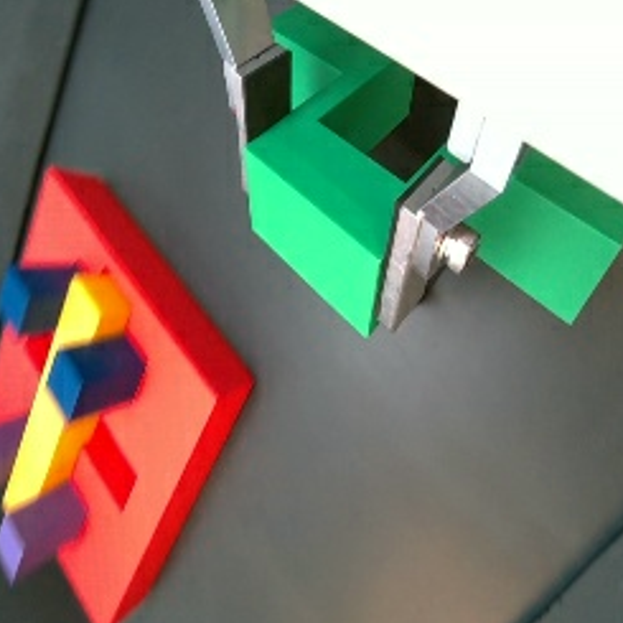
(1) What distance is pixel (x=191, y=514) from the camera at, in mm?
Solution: 369 millimetres, roughly.
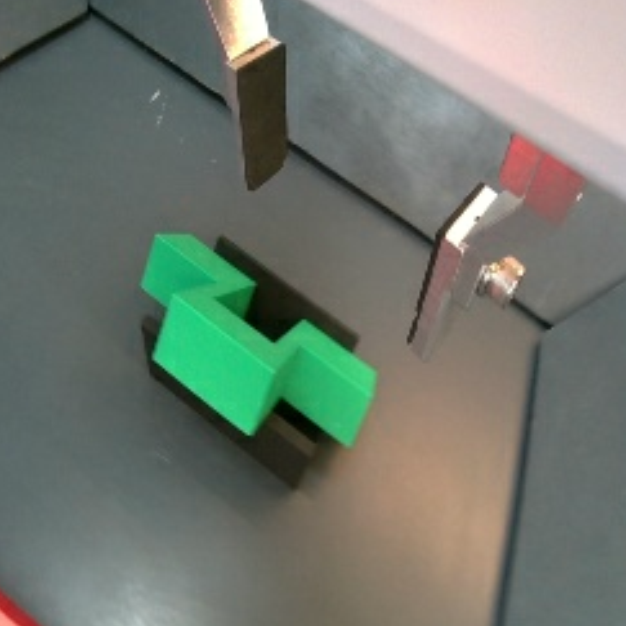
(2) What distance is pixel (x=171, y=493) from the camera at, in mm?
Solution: 251 millimetres, roughly.
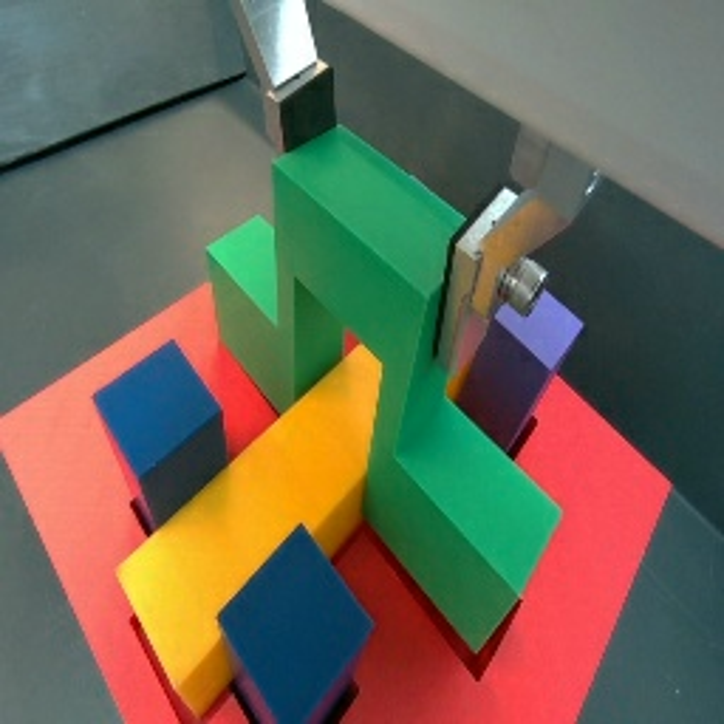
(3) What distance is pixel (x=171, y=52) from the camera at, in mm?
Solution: 411 millimetres, roughly.
